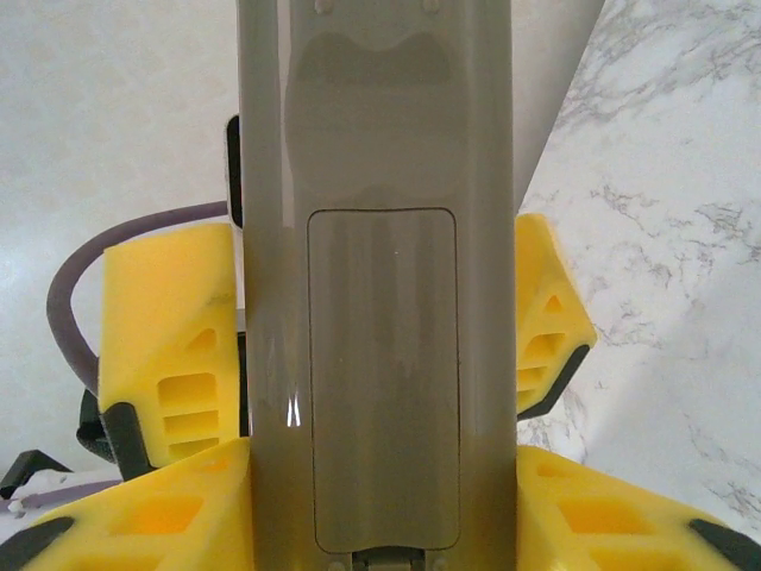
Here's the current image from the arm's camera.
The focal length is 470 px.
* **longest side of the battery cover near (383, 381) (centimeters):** 5.7
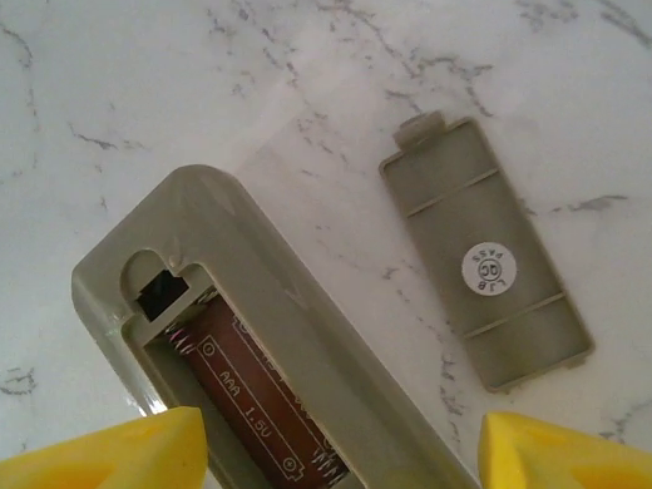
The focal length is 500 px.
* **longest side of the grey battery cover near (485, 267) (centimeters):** 6.2
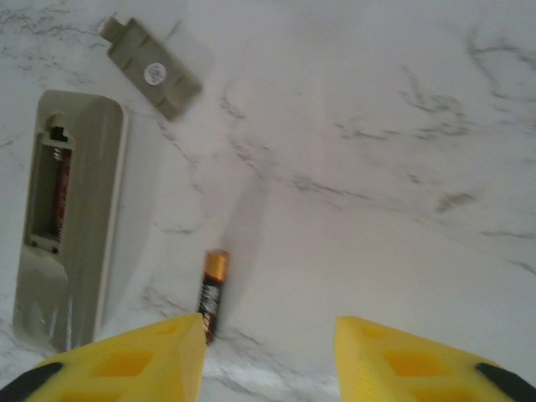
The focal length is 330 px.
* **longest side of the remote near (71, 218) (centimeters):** 12.4
